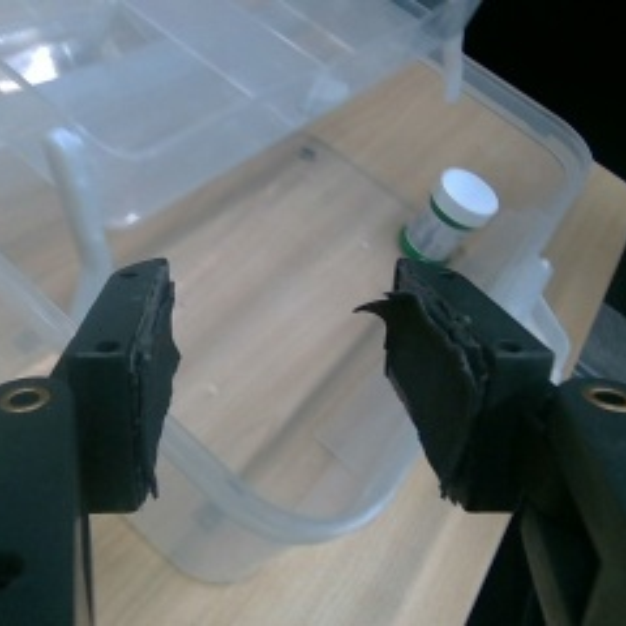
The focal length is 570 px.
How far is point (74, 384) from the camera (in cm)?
7.8
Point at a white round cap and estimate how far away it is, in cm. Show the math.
Pixel: (465, 196)
Endpoints: (443, 175), (487, 220)
Size in pixels = √((487 - 443)² + (220 - 175)²) = 63 px
Real size ≈ 3.9 cm
Distance from the camera = focal length × real size / size in pixels = 570 × 3.9 / 63 = 35.3 cm
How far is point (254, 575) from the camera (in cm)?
24.0
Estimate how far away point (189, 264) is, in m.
0.330
